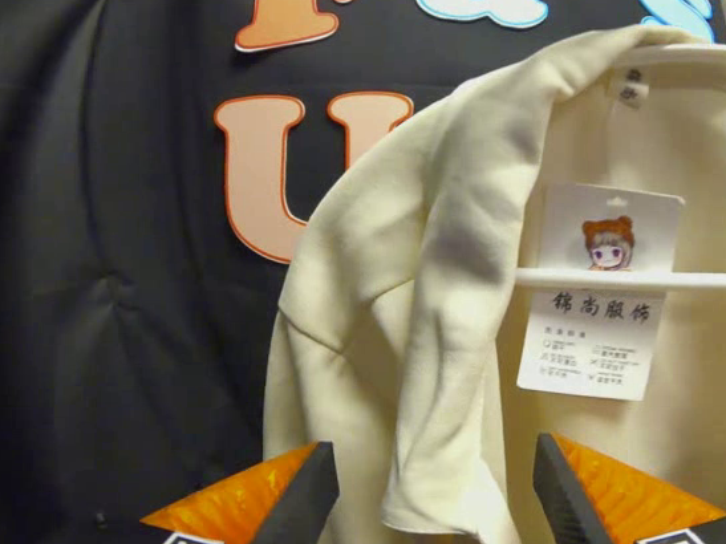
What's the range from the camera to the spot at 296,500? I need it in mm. It's about 106 millimetres away.
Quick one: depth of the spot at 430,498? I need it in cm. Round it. 11 centimetres.
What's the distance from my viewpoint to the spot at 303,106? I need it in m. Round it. Roughly 0.69 metres.
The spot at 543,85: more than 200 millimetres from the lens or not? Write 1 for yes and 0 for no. 0
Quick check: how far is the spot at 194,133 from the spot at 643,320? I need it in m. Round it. Straight line: 0.83 metres.
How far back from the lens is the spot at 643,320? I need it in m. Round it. Around 0.14 metres.
